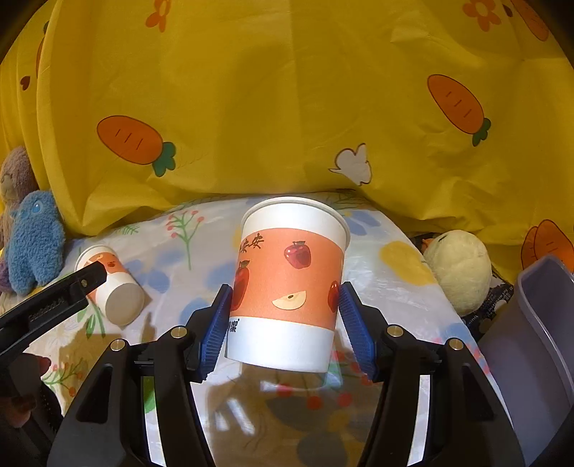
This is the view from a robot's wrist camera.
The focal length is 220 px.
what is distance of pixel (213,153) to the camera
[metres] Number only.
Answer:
0.280
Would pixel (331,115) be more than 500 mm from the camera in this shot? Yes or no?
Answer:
No
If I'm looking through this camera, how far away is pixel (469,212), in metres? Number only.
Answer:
0.346
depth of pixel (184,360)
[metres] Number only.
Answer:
0.062
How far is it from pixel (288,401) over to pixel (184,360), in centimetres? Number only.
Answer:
11.2
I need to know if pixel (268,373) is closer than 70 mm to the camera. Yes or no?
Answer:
No
